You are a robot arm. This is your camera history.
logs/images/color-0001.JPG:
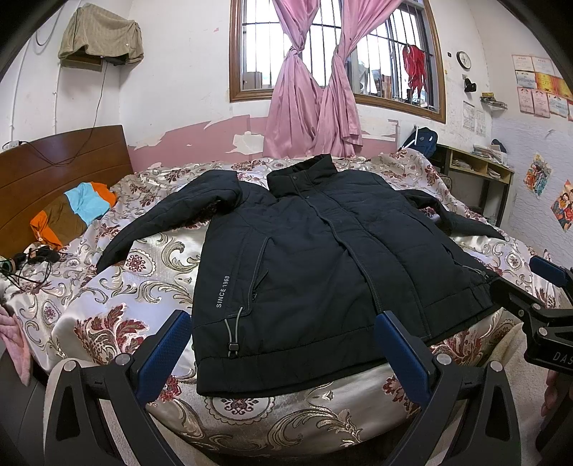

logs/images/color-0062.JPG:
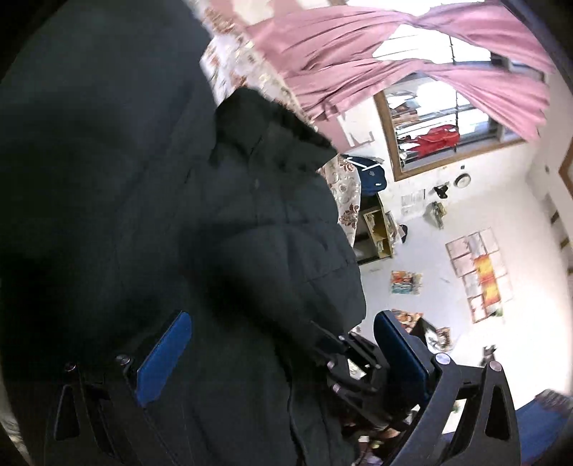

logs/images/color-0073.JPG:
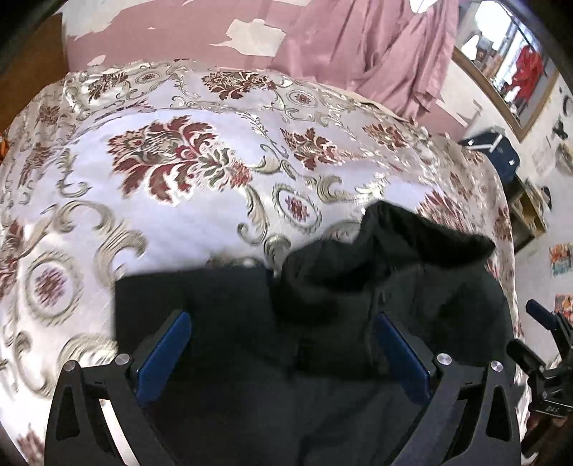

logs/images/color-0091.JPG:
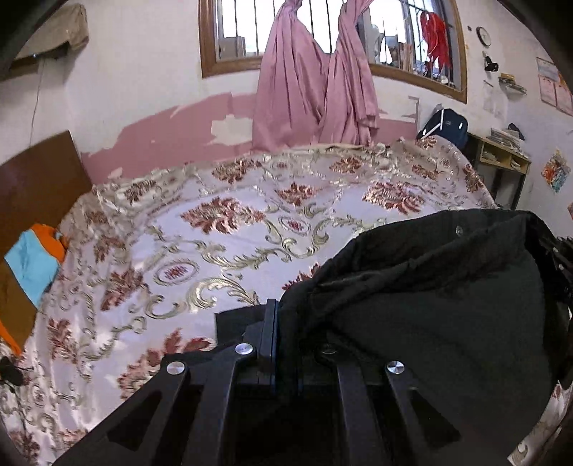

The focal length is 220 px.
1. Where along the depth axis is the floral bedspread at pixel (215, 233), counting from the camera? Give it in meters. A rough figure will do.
It's roughly 0.43 metres from the lens.
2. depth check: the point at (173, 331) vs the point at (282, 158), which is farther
I think the point at (282, 158).
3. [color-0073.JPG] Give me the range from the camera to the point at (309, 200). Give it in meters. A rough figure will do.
0.31 metres or so.
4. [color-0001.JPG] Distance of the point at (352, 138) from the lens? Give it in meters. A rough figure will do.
Roughly 1.33 metres from the viewpoint.
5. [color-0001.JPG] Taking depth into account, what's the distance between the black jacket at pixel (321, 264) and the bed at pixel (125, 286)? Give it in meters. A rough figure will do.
Best guess: 0.31 metres.
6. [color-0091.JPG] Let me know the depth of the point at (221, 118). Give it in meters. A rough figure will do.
0.94 metres.
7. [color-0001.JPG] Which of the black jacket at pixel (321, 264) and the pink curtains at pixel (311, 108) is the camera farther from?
The farther one is the pink curtains.
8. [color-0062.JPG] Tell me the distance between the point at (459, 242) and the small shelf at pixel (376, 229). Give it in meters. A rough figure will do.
It's about 1.13 metres.
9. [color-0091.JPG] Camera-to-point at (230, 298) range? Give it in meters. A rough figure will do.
Estimated at 0.30 metres.
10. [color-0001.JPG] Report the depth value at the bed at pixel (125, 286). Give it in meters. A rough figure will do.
The bed at pixel (125, 286) sits about 0.29 metres away.
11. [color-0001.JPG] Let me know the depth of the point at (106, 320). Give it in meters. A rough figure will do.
I'd say 0.22 metres.
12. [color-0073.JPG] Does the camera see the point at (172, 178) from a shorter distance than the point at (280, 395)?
No
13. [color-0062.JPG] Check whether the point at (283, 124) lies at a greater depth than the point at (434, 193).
No
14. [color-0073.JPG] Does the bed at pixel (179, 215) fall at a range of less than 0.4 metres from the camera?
Yes
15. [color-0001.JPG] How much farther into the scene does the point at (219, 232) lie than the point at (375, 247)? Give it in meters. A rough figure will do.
Roughly 0.08 metres.
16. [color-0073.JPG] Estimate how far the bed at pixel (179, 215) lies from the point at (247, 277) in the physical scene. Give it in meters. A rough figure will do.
Roughly 0.09 metres.
